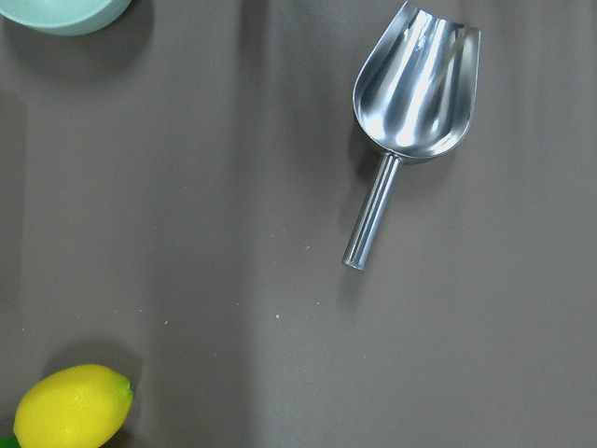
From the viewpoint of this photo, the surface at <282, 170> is 38.3 centimetres away.
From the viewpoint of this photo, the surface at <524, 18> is 38.9 centimetres away.
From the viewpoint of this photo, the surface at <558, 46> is 38.8 centimetres away.
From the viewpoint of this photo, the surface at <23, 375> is 37.6 centimetres away.
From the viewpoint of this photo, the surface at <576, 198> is 38.4 centimetres away.
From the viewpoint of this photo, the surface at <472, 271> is 38.1 centimetres away.
